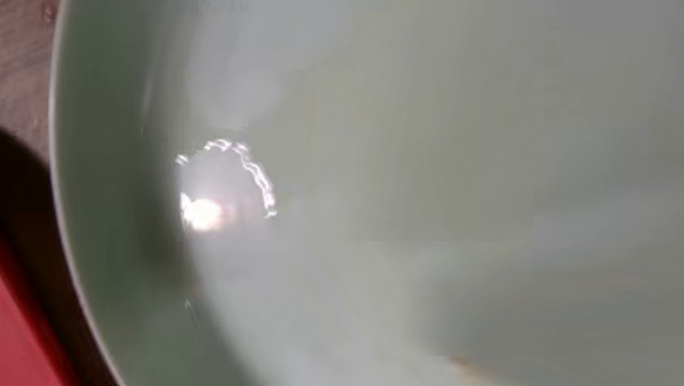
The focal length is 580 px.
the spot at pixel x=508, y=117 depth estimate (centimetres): 11.1
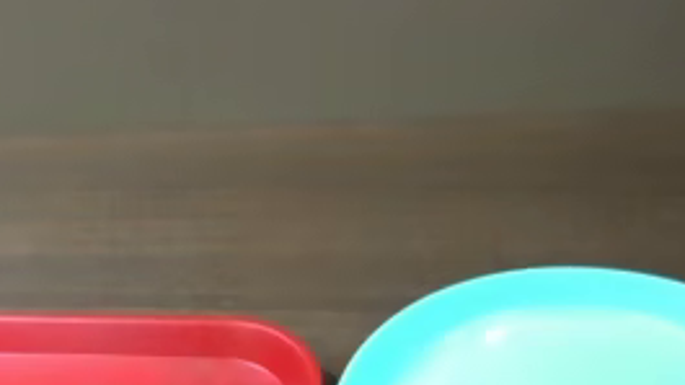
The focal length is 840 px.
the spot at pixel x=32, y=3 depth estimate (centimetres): 59.4
